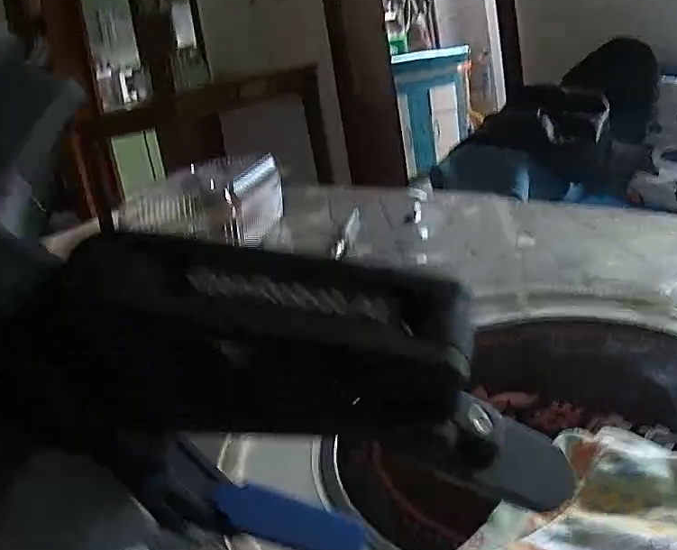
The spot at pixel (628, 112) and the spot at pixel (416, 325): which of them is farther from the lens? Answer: spot at pixel (628, 112)
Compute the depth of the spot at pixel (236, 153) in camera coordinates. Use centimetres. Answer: 324
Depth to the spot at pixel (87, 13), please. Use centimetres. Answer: 424
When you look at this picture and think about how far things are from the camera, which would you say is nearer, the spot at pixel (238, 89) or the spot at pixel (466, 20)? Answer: spot at pixel (238, 89)
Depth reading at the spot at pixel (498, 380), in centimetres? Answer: 36
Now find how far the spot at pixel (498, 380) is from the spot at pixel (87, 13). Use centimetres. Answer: 473
